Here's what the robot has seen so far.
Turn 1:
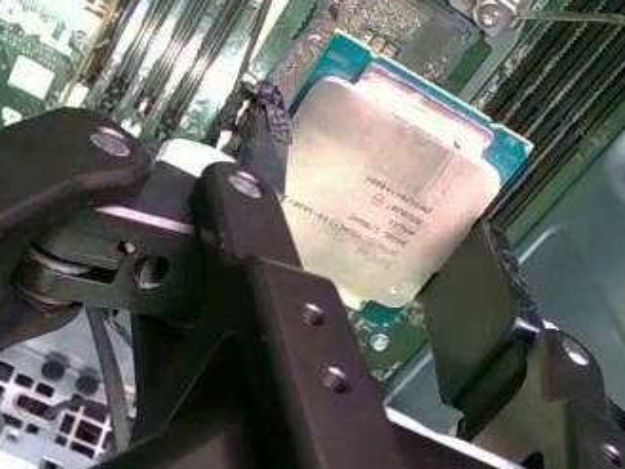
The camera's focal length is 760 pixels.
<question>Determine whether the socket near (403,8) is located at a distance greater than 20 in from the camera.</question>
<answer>No</answer>
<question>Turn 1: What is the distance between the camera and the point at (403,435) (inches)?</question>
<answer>3.5</answer>
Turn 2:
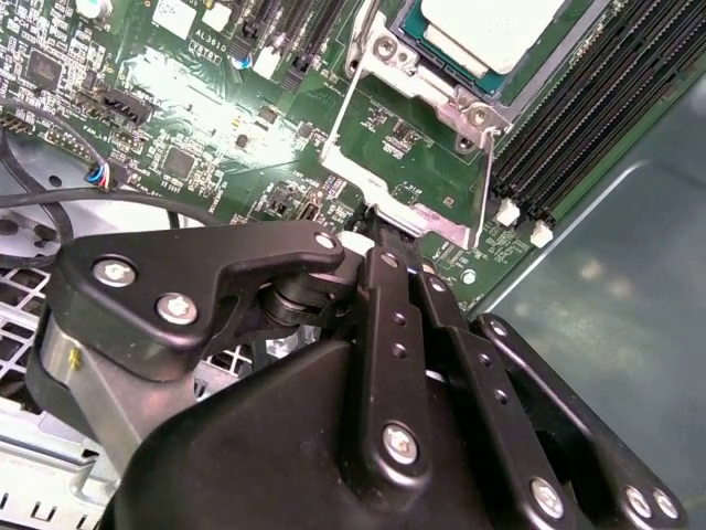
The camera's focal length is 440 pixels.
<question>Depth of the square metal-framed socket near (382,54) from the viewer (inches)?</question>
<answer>6.5</answer>
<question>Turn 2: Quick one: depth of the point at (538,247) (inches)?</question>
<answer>8.5</answer>
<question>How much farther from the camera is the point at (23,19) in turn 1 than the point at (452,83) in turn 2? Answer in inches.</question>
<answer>3.1</answer>
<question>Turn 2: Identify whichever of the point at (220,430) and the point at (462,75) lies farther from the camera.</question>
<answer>point at (462,75)</answer>
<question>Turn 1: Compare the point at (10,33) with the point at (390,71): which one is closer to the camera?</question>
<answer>point at (390,71)</answer>
